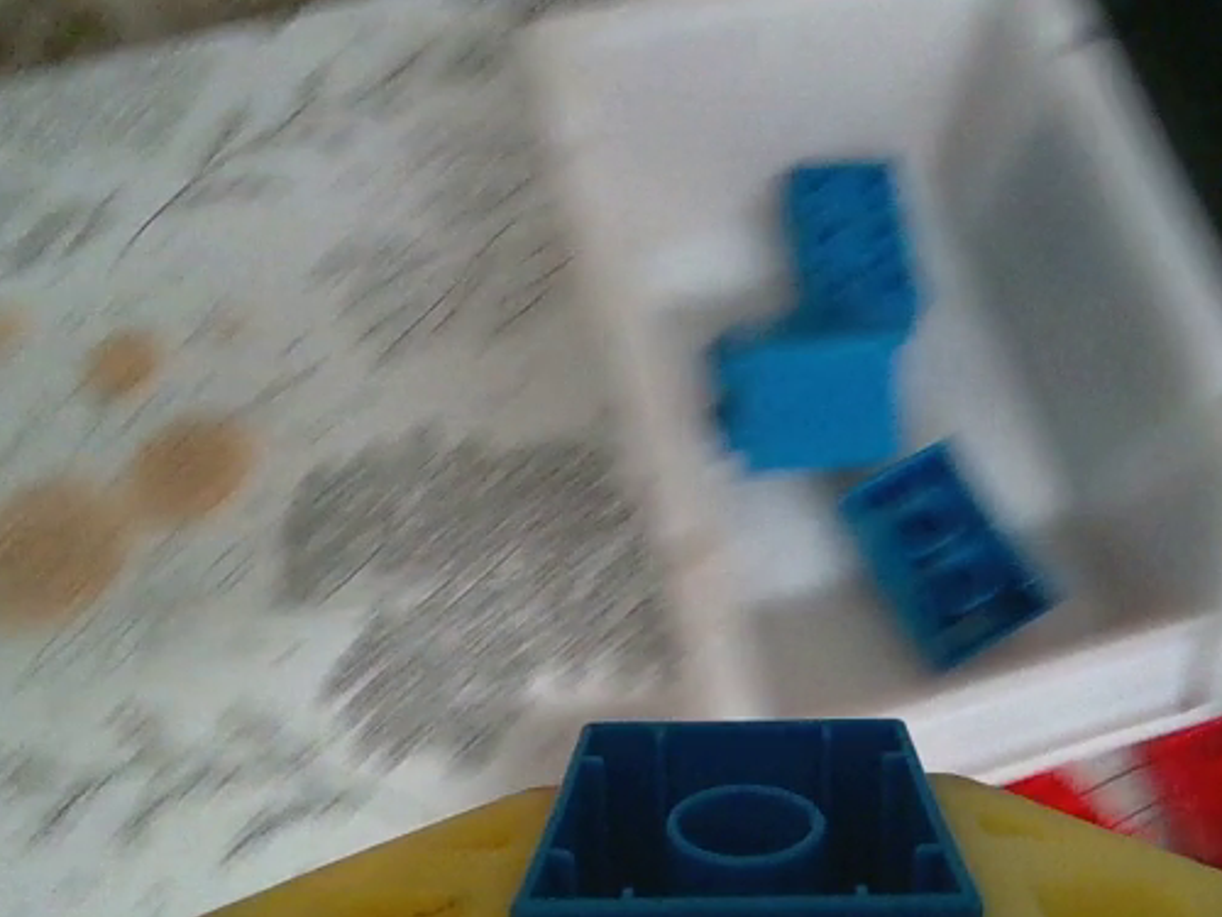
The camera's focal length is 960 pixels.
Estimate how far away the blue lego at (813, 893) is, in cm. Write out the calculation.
Actual size ~ 3.3 cm
Endpoints: (519, 893), (978, 893)
Size in pixels = 978 - 519 = 459 px
Depth = focal length * actual size / size in pixels = 960 * 3.3 / 459 = 6.9 cm
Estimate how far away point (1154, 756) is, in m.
0.22
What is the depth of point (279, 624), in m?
0.24
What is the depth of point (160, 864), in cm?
21.9
